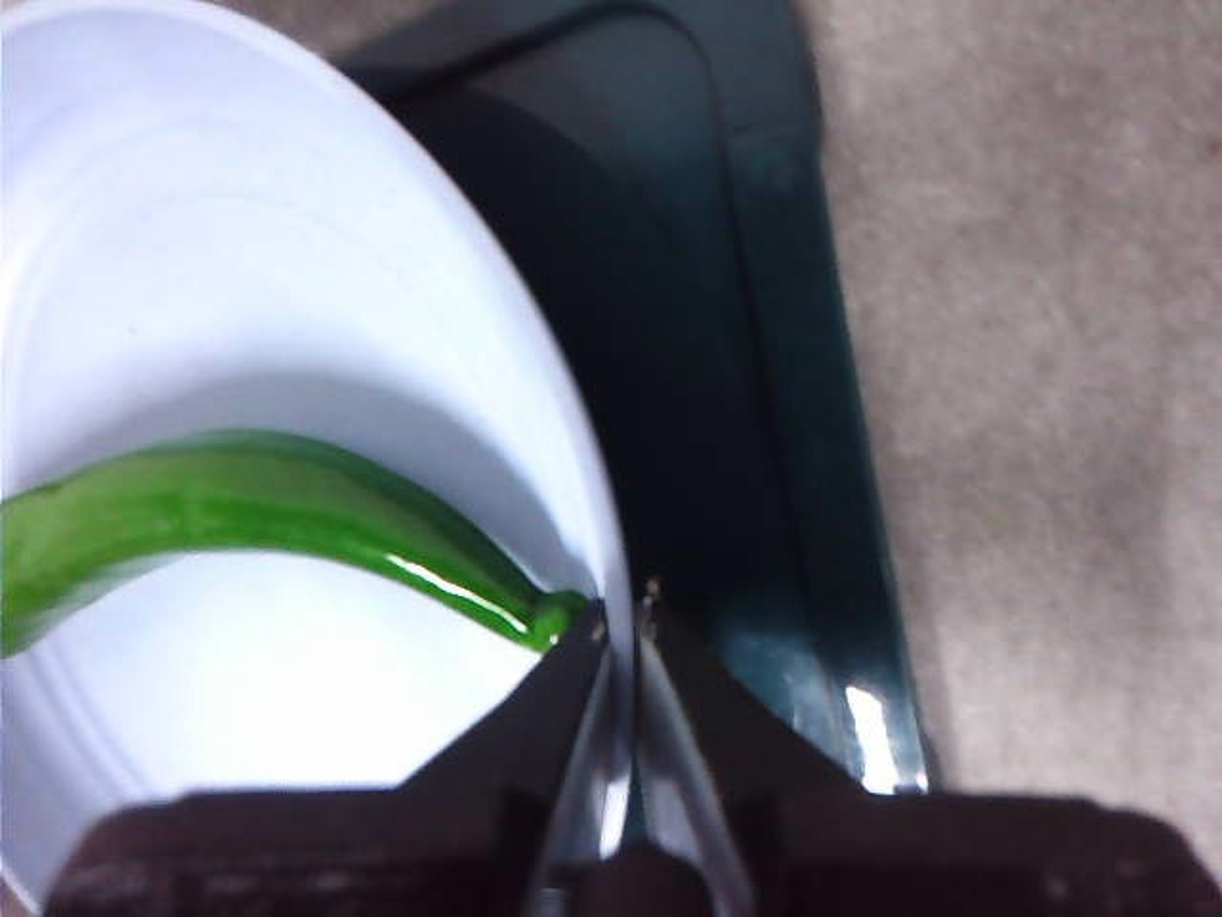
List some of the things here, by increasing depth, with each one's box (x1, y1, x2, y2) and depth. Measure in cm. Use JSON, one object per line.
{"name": "dark green tray", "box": [344, 0, 926, 789], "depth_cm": 12.8}
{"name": "green chili pepper", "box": [0, 430, 586, 655], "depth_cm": 15.6}

